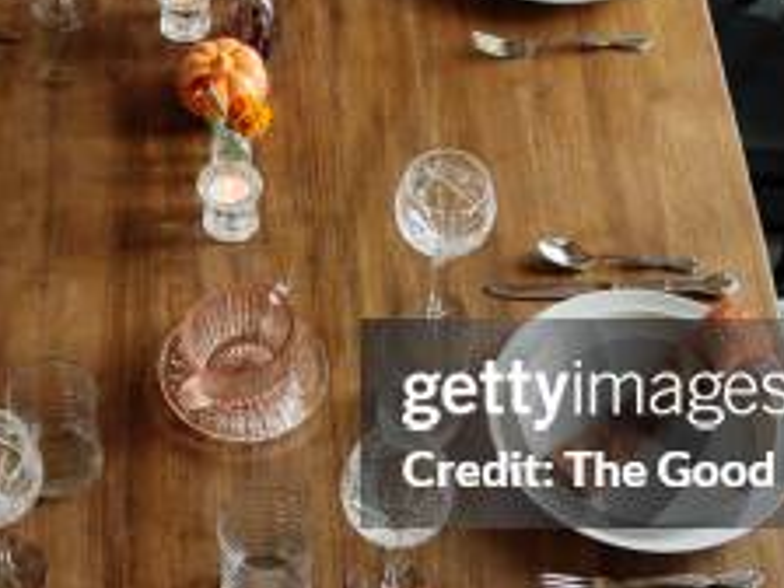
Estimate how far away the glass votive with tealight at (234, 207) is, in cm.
152.9
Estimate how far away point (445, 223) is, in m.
1.47
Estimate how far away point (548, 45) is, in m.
1.67
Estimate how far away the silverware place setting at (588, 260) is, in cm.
149.3
